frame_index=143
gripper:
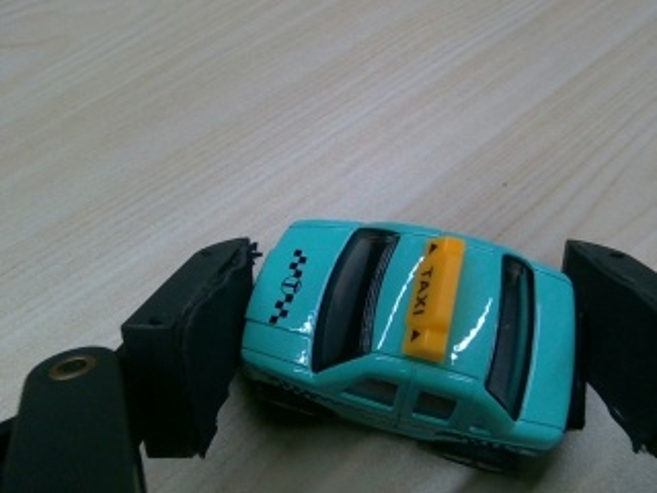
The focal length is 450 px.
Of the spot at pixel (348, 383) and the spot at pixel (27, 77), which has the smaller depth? The spot at pixel (348, 383).
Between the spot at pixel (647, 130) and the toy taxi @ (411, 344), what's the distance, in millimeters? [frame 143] 119 millimetres.
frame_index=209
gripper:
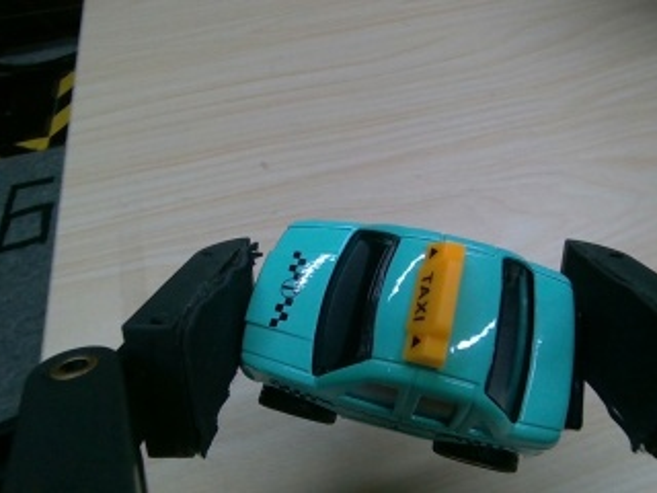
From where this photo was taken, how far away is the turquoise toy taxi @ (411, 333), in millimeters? 68 millimetres.
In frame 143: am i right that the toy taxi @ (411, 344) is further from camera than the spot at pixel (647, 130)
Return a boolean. False
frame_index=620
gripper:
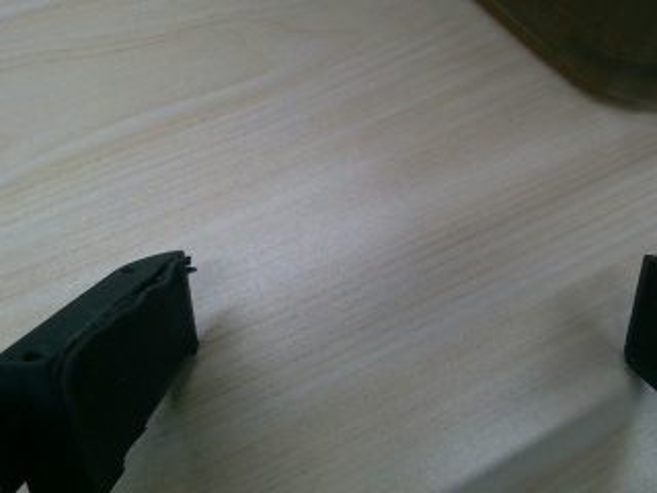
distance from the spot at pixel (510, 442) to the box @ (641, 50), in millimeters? 118 millimetres.
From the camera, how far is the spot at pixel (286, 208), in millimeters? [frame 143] 126 millimetres.
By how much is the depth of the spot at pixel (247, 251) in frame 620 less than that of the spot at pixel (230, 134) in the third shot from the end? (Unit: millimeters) 29 millimetres.
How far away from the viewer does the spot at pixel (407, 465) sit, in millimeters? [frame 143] 94 millimetres.
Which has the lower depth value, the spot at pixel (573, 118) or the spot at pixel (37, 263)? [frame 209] The spot at pixel (573, 118).
